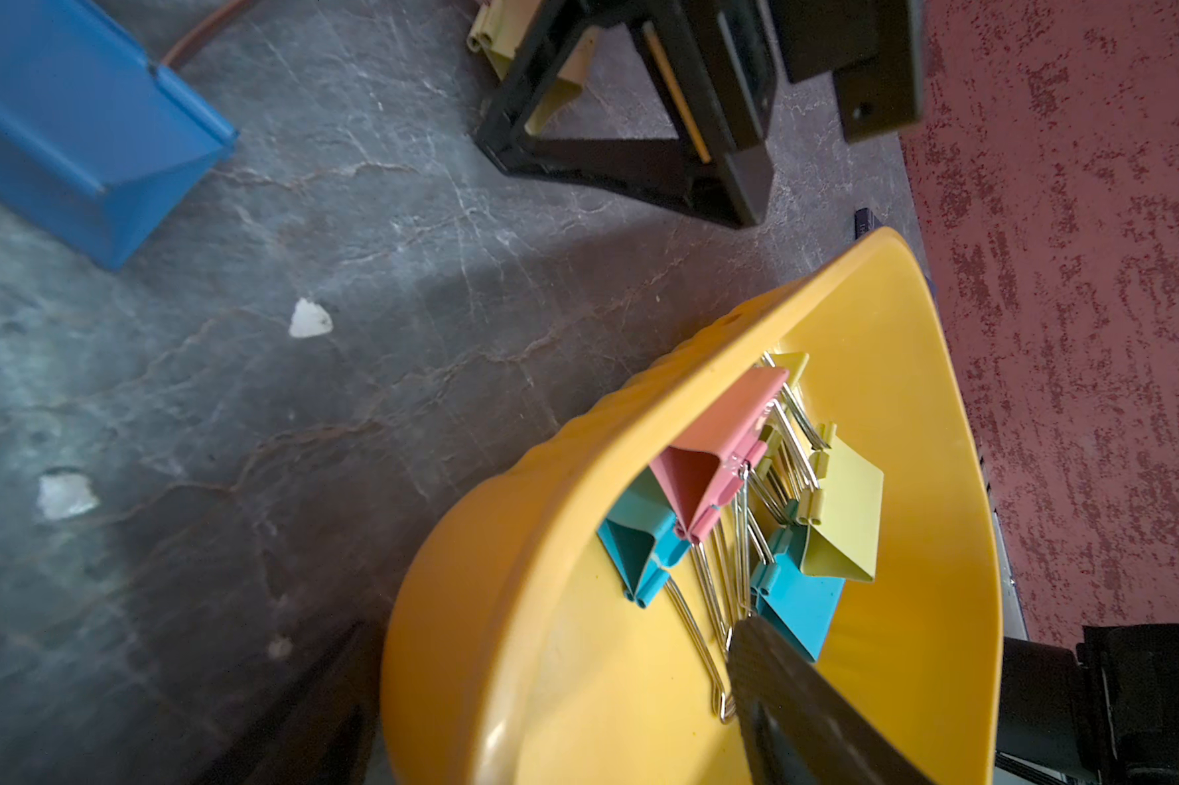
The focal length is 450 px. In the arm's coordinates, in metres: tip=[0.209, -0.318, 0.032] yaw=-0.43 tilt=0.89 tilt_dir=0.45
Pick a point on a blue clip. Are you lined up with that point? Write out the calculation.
Blue clip: at (63, 131)
Where the gripper would land if it went straight down: (491, 609)
Offset right in the picture ≈ -0.085 m
Offset up in the picture ≈ 0.079 m
Picture right, in the arm's axes = (cos(yaw), sin(yaw)) = (cos(-0.43), sin(-0.43)) = (0.909, -0.417)
Picture up, in the arm's axes = (-sin(yaw), cos(yaw)) = (0.417, 0.909)
Move = offset right × picture right + offset up × picture up = -0.085 × (0.909, -0.417) + 0.079 × (0.417, 0.909) = (-0.044, 0.107) m
Goal = tip + move = (0.209, -0.318) + (-0.044, 0.107) = (0.165, -0.211) m
Distance to move = √((-0.044)² + 0.107²) = 0.116 m
Lined up (within 0.02 m)? 0.116 ≥ 0.02, so no
